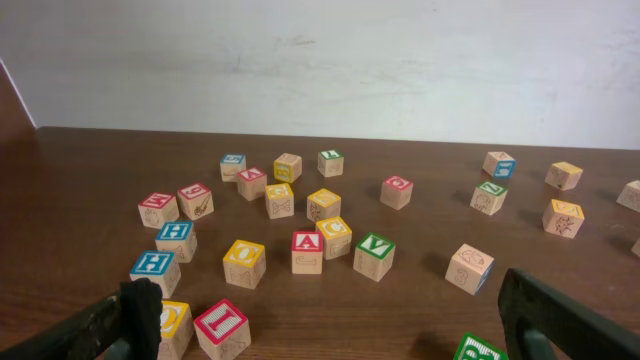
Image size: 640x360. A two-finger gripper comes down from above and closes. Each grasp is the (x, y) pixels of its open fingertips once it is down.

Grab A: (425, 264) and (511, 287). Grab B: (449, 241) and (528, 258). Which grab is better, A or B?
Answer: A

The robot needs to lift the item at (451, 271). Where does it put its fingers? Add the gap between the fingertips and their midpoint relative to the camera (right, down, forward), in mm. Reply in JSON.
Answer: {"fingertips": [[441, 261], [494, 290]], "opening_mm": 54, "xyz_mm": [145, 94, 322]}

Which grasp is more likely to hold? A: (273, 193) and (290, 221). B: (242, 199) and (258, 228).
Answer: A

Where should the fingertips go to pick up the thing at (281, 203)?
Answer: [[258, 209], [300, 204]]

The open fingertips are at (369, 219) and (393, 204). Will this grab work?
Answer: No

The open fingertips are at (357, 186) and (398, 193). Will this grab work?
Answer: No

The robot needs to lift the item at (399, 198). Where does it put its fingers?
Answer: [[367, 191], [425, 205]]

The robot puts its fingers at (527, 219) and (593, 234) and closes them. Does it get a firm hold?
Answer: Yes

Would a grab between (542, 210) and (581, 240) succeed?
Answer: Yes

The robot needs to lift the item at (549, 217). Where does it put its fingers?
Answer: [[533, 218], [584, 230]]

